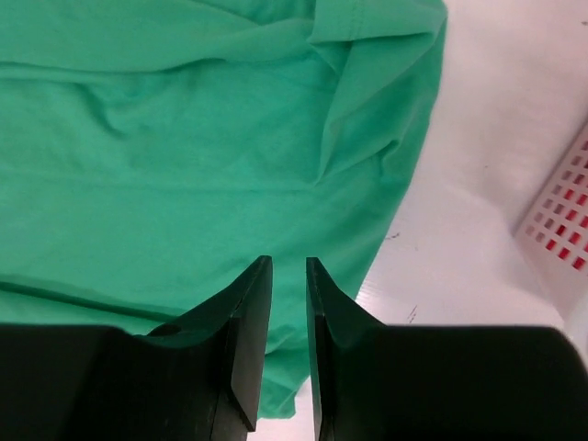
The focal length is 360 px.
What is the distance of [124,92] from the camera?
0.663 feet

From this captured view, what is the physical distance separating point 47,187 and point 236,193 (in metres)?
0.116

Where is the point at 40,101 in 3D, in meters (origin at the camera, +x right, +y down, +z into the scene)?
(-0.146, -0.065, 0.199)

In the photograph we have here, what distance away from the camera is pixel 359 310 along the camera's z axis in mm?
92

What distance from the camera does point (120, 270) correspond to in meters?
0.248

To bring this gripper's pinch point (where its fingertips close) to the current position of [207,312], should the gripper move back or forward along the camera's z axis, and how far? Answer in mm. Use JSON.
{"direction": "back", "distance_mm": 60}

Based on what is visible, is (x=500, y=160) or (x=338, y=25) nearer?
(x=338, y=25)

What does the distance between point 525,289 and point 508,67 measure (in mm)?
178

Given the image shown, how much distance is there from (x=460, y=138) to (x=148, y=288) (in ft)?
0.785

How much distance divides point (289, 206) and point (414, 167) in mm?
85

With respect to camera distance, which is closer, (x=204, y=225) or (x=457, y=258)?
(x=204, y=225)

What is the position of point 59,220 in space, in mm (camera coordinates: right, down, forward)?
(-156, 2, 230)

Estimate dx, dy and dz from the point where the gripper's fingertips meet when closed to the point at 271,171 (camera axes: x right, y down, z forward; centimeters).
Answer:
(-1.3, -4.8, 7.6)

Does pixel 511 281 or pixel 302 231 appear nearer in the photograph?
pixel 302 231

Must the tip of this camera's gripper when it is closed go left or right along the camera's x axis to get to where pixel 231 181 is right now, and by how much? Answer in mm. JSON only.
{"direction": "left", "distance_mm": 39}

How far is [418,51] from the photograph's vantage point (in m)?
0.168

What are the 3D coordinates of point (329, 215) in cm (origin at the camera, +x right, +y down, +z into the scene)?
(1.9, -0.2, 24.6)

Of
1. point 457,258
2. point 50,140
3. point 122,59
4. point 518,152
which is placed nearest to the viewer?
point 122,59

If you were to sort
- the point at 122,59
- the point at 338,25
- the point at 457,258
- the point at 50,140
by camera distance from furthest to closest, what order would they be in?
the point at 457,258 → the point at 50,140 → the point at 122,59 → the point at 338,25

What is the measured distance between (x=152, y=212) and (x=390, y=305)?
0.189 m

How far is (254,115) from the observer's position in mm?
215

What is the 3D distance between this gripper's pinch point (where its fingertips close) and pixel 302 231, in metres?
0.101

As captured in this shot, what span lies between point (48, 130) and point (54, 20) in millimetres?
59

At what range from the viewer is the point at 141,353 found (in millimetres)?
46

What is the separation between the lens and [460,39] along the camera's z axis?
215 mm

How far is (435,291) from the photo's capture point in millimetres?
285

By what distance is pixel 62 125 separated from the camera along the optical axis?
0.203 meters
